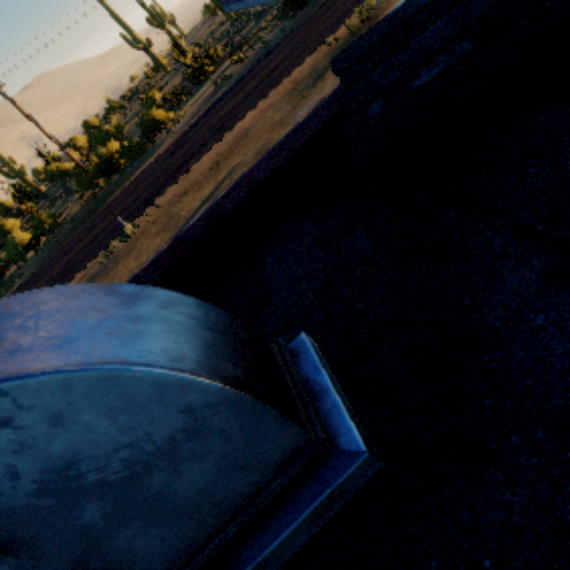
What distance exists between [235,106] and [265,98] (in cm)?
353

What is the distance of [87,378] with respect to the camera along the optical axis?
3.74ft

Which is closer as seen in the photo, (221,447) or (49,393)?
(49,393)

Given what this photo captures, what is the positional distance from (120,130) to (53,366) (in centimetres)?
5065

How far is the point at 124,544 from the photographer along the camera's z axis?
1.27 metres

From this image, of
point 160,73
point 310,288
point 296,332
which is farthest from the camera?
point 160,73

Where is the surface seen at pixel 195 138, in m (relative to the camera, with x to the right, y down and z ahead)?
(-4.00, -6.71, 28.94)

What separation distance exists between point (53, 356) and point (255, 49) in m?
36.8

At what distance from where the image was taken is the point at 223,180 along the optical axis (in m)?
20.8

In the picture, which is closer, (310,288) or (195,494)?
(195,494)

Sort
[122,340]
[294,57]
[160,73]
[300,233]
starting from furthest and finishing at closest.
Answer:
1. [160,73]
2. [294,57]
3. [300,233]
4. [122,340]

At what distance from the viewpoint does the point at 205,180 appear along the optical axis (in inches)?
882

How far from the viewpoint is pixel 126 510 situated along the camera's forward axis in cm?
125

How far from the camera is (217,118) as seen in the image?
2865 cm

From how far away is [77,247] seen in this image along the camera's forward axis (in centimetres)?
3012

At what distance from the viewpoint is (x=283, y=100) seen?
73.9ft

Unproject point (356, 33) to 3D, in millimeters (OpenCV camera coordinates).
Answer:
(2518, -8889, 21618)

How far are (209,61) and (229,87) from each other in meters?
12.7

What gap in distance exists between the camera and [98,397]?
1.16m

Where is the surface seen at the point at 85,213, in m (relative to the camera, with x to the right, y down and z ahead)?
(-10.71, -4.12, 36.12)

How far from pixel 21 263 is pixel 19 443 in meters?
41.3

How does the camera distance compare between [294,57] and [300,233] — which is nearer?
[300,233]

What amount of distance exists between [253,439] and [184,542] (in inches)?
9.1
